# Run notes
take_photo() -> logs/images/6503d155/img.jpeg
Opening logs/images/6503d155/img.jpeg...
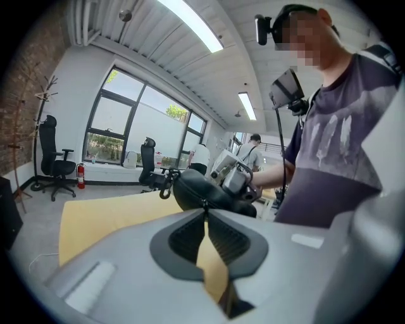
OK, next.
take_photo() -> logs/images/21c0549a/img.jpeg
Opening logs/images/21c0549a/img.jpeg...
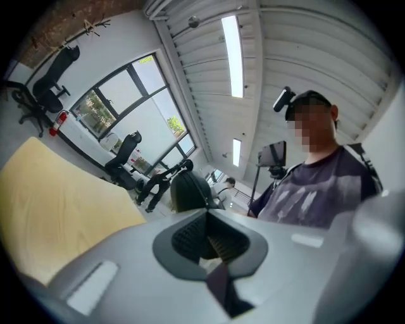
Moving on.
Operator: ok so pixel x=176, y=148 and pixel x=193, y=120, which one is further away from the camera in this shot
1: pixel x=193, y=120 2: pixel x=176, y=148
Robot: 2: pixel x=176, y=148
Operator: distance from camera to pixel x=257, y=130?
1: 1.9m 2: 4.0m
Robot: 1: 1.9m
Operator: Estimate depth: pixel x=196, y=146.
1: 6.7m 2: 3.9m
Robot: 2: 3.9m
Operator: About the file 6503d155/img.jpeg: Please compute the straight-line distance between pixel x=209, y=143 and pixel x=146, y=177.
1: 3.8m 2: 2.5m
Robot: 2: 2.5m
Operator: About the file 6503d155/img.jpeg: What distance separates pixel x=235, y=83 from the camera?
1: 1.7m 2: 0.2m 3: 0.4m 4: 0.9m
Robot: 1: 1.7m
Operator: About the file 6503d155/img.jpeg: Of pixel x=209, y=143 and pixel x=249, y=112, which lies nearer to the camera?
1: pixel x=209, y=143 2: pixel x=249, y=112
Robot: 2: pixel x=249, y=112
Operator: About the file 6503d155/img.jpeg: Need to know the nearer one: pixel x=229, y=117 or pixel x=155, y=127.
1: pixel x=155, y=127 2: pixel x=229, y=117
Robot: 1: pixel x=155, y=127
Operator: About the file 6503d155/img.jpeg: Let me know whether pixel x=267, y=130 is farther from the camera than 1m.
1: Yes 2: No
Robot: 1: Yes
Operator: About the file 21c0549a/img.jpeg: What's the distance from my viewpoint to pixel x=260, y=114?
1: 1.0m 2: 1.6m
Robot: 2: 1.6m
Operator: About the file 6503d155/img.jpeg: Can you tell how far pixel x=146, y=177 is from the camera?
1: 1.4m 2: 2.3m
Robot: 1: 1.4m
